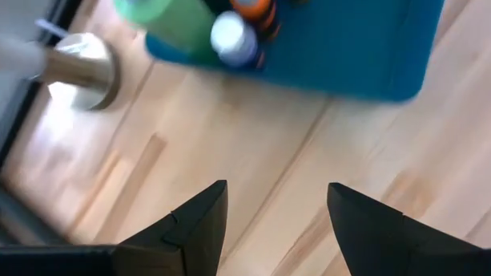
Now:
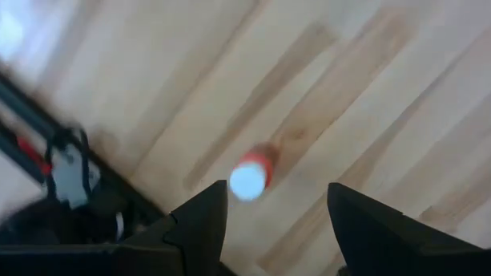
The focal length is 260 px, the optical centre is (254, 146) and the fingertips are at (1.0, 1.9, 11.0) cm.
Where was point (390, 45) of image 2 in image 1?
[415, 205]
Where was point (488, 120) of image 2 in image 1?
out of view
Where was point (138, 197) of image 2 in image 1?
out of view
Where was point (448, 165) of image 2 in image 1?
out of view
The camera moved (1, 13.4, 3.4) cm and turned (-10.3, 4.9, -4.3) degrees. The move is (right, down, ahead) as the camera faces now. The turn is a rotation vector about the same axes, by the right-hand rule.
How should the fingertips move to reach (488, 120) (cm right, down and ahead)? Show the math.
Match in image 1: out of view, so can't triangulate
Depth ≈ 25.1 cm
Right of the camera ≈ 22.9 cm
Down from the camera ≈ -2.6 cm
From the fingertips = (right, down, depth) - fingertips = (22.9, -2.6, 25.1) - (1.0, 1.9, 11.0) = (21.9, -4.5, 14.1) cm
Between the fingers? no
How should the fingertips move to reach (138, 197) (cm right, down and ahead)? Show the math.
Match in image 1: out of view, so can't triangulate
Depth ≈ 31.3 cm
Right of the camera = (x - centre x) × depth / focal length = (138 - 254) × 31.3 / 260 = -14.0 cm
Down from the camera = (y - centre y) × depth / focal length = (197 - 146) × 31.3 / 260 = 6.1 cm
From the fingertips = (right, down, depth) - fingertips = (-14.0, 6.1, 31.3) - (1.0, 1.9, 11.0) = (-15.0, 4.2, 20.3) cm
Between the fingers? no
